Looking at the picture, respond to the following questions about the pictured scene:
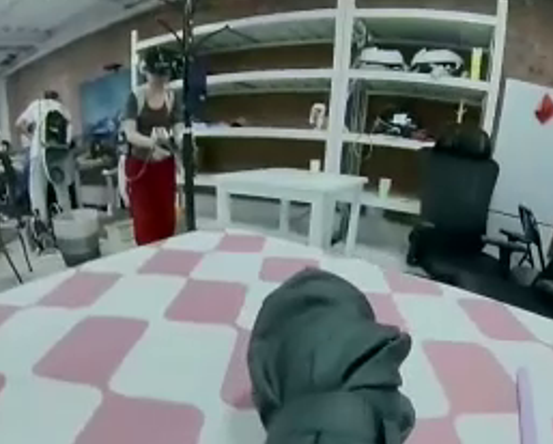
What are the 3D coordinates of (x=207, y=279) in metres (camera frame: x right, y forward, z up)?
(-0.073, 0.339, -0.058)

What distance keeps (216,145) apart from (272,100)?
0.71 metres

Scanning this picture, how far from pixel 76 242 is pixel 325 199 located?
204.3cm

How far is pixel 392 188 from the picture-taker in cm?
263.5

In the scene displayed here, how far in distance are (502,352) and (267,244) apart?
1.073 ft

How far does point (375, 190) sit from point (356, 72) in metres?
0.88

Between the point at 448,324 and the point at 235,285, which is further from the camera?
the point at 235,285

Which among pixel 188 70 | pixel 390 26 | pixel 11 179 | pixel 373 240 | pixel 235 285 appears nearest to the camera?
pixel 235 285

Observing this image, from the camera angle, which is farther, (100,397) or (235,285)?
(235,285)

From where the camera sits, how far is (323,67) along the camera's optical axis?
2.82 metres

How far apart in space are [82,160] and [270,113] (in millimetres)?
2648

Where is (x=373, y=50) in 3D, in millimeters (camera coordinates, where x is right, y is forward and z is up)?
(630, 2187, 1193)

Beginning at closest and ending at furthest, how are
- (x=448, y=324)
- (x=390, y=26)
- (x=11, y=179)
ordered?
(x=448, y=324), (x=390, y=26), (x=11, y=179)

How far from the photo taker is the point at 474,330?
24.7cm

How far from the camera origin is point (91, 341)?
0.714 ft

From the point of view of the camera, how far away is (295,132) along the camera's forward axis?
251.2 cm

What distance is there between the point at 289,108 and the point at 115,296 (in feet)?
9.59

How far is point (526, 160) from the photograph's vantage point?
1.80 meters

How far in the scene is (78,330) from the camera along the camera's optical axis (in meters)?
0.23

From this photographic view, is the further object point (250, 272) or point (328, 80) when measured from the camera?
point (328, 80)

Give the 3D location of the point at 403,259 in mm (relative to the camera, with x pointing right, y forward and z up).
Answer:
(1016, 2509, -270)

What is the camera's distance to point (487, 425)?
0.14 metres

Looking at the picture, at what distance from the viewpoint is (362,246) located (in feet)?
8.90
